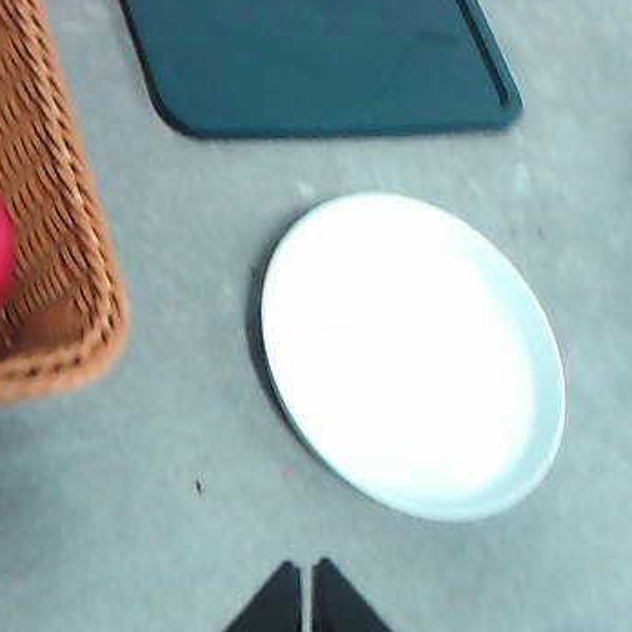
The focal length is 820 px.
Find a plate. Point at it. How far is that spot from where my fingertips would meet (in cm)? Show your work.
Where the fingertips would meet: at (314, 583), depth: about 12.3 cm
Plate: at (413, 356), depth: about 45.4 cm
Ahead = object depth - fingertip depth = 45.4 - 12.3 = 33.1 cm
Right of the fingertips: about 5.7 cm
Down from the fingertips: about -4.6 cm
Distance = sqrt(ahead^2 + right^2 + down^2) = sqrt(33.1^2 + 5.7^2 + (-4.6)^2) = 33.9 cm
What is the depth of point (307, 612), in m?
0.225
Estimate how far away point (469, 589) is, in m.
0.417
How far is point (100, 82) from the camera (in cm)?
43.5
